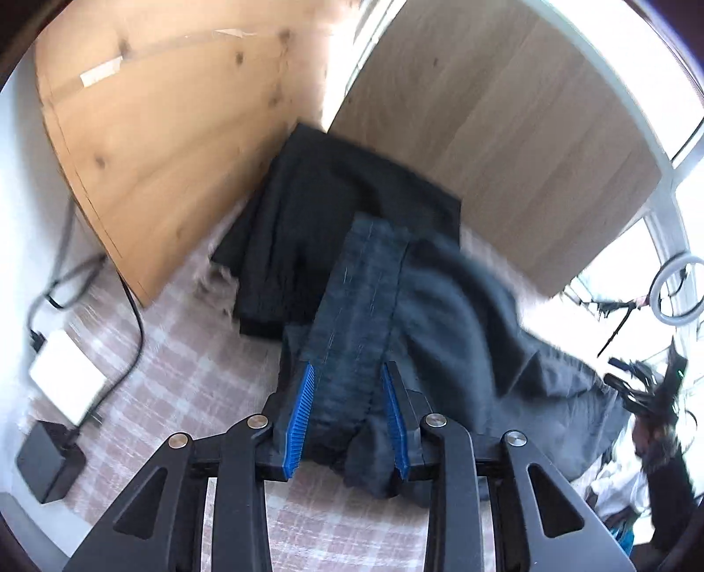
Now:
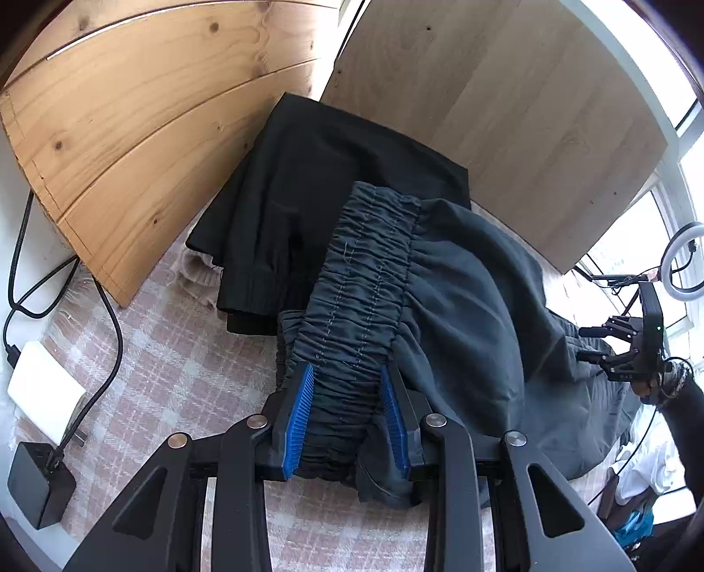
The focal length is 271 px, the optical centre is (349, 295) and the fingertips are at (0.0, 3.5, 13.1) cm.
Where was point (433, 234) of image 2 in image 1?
[419, 265]
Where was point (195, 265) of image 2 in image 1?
[214, 277]
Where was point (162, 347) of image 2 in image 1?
[179, 344]
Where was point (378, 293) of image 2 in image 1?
[372, 313]
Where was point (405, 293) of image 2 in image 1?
[394, 314]
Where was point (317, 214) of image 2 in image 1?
[322, 240]
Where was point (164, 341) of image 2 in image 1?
[182, 339]
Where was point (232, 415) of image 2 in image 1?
[238, 406]
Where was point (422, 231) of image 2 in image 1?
[410, 262]
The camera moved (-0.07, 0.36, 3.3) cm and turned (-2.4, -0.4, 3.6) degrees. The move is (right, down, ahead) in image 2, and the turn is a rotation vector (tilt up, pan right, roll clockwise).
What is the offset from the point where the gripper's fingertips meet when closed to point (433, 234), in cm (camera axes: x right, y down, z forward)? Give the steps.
Same point in image 1: (419, 265)
Lens distortion: too large to triangulate
Depth by eye: about 14.9 cm
Right of the camera: about 4.9 cm
Down from the camera: about -3.5 cm
From the fingertips = (right, down, depth) - fingertips = (4.9, -3.5, 14.9) - (0.0, 3.5, 13.1) = (4.9, -7.0, 1.8) cm
Would closing now pinch that exact spot? no
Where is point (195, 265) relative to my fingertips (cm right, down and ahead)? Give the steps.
Same point in image 1: (214, 277)
Lens distortion: too large to triangulate
Depth by eye: about 17.7 cm
Right of the camera: about -11.4 cm
Down from the camera: about -2.2 cm
From the fingertips = (right, down, depth) - fingertips = (-11.4, -2.2, 17.7) - (0.0, 3.5, 13.1) = (-11.4, -5.7, 4.6) cm
Would closing now pinch that exact spot? no
